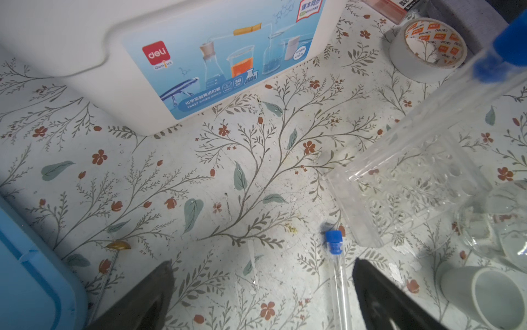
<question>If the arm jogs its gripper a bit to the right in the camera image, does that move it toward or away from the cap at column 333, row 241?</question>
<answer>Toward</answer>
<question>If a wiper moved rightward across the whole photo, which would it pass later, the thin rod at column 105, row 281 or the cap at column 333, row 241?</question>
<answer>The cap</answer>
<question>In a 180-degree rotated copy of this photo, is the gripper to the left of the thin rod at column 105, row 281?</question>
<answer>Yes</answer>
